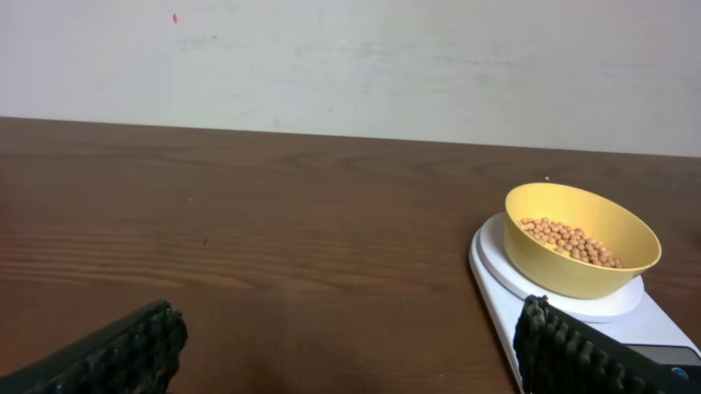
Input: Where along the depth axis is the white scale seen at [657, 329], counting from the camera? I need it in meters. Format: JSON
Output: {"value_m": 0.28}
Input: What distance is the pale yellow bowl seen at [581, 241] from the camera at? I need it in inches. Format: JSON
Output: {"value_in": 13}
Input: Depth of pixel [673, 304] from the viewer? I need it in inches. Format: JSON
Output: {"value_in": 13}
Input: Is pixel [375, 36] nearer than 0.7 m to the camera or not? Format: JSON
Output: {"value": true}
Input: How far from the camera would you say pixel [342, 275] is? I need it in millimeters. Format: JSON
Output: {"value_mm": 334}
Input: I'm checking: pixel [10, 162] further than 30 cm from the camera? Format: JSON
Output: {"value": true}
